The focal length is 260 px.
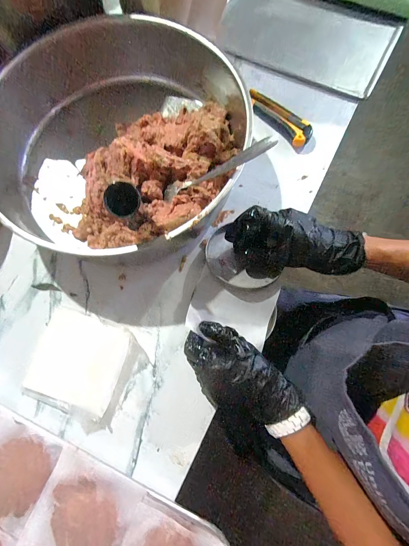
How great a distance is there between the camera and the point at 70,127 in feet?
1.524

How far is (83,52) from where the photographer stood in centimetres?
41.9

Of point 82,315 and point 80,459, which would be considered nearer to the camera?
point 80,459

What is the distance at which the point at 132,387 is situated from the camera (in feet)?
1.138

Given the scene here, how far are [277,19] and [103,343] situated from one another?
0.693 m

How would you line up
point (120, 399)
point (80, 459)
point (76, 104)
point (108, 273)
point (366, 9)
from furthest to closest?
point (366, 9) > point (76, 104) > point (108, 273) > point (120, 399) > point (80, 459)

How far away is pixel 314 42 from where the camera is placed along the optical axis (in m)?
0.532

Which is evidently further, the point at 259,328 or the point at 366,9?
the point at 366,9

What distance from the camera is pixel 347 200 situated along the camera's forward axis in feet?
4.332

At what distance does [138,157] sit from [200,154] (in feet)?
0.285

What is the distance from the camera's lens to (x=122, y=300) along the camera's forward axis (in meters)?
0.381

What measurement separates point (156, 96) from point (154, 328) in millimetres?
414

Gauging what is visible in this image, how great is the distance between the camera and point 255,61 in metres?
0.504

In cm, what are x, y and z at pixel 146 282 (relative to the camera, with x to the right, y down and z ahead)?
(-8.8, 1.6, 38.7)

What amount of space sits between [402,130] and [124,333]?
171.4 cm

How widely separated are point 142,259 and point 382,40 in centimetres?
59.7

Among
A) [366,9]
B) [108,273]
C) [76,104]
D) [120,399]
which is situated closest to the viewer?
[120,399]

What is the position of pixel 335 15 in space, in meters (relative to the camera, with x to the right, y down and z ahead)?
(0.246, -0.486, 0.533)

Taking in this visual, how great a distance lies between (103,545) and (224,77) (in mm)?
622

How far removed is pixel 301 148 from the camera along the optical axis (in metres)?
0.448

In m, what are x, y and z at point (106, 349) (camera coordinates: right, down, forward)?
(-0.139, 0.109, 0.355)

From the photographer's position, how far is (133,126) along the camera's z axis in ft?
1.382

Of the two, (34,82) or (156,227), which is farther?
(34,82)
